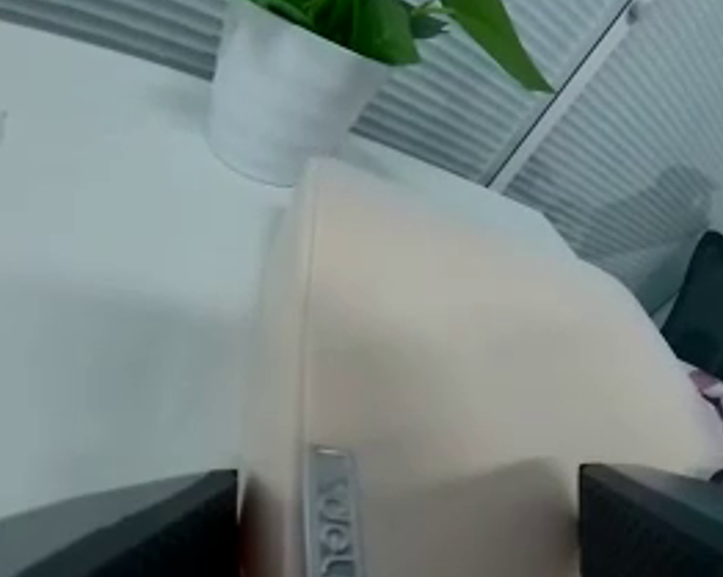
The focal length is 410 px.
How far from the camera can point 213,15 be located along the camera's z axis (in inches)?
16.66

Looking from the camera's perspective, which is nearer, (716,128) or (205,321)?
(205,321)

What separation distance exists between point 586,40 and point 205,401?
2.249 feet

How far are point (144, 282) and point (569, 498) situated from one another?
0.17m

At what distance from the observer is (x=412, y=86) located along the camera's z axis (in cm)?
54.1

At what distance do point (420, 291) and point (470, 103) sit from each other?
54.2 cm

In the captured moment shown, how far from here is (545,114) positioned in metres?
0.59

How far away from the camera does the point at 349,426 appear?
10.4cm

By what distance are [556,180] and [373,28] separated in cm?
64.2

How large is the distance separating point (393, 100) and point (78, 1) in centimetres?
41.0

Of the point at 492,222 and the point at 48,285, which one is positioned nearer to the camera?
the point at 48,285

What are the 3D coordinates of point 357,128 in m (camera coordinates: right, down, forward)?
(-0.009, -0.229, 0.575)

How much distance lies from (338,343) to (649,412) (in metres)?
0.12

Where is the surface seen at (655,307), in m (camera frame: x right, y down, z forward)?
(1.065, 0.079, 1.291)

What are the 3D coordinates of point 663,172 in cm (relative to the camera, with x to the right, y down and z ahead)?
(67.6, -26.3, 76.9)

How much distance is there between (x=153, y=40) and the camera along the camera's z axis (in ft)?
1.40

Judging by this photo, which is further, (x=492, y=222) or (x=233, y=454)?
(x=492, y=222)

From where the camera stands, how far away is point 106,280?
0.16 metres

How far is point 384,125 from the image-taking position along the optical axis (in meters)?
0.58

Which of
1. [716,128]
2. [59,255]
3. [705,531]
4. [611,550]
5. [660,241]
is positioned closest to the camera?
[705,531]

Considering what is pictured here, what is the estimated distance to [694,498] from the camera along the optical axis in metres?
0.07

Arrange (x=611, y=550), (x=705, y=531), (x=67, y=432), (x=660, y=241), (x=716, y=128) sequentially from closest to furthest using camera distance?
(x=705, y=531)
(x=611, y=550)
(x=67, y=432)
(x=716, y=128)
(x=660, y=241)

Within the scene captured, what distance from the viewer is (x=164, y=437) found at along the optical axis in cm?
12.8
